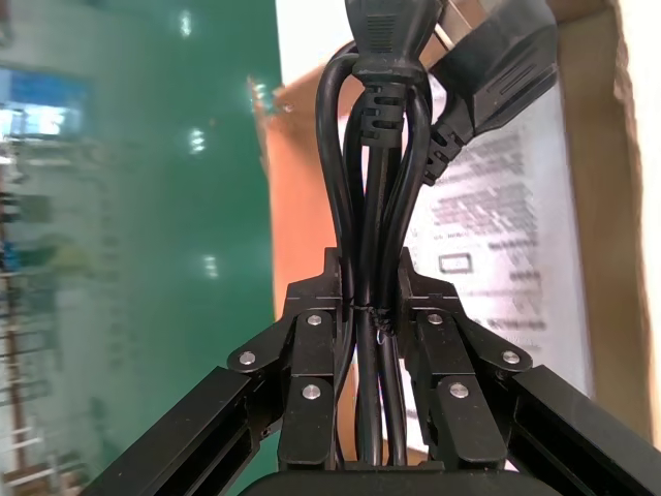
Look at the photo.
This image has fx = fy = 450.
What's the camera depth reading for the spot at (530, 382)?
0.095 m

What's the range from the camera to the spot at (575, 204)?
0.210 m

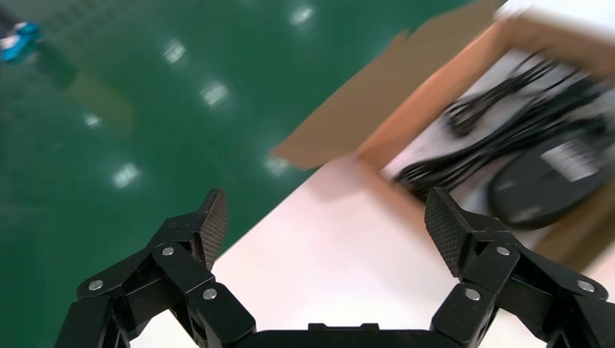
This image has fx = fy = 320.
What's the camera depth reading for the spot at (323, 234)?
0.334 m

What's the range from the camera to the spot at (318, 210)?
0.348 m

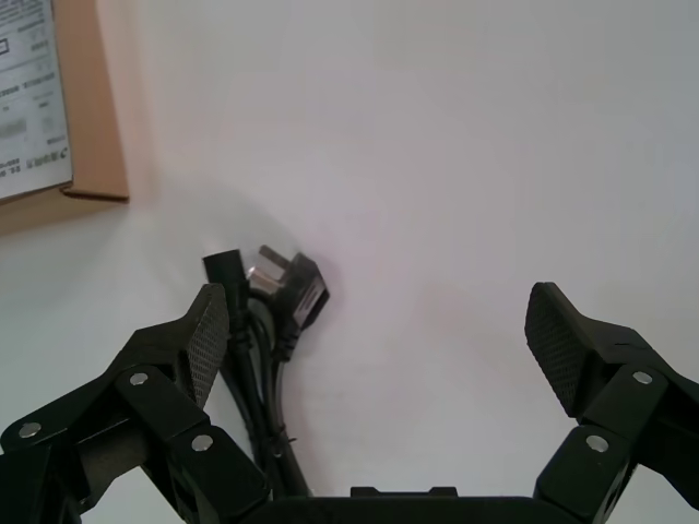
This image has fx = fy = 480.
What's the camera depth reading for the spot at (641, 165)?
0.252 m

What's the range from the camera to the spot at (662, 340)?
0.250 m

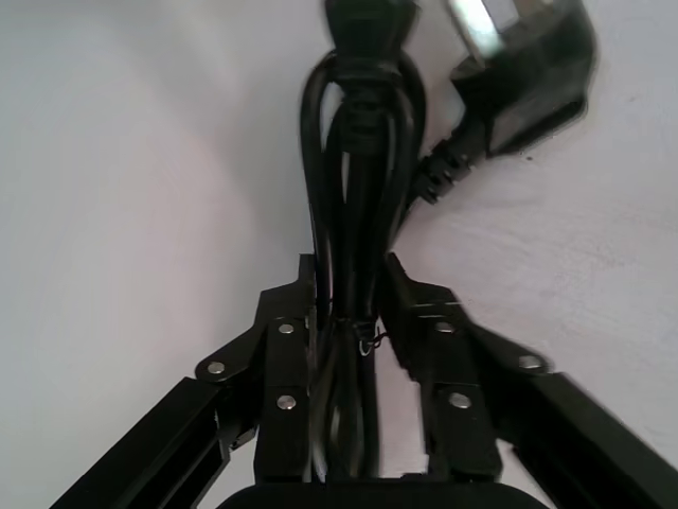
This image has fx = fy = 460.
What's the camera depth reading for the spot at (180, 426)?
0.086 m

What's the range from the camera to the spot at (271, 53)?
0.165 m

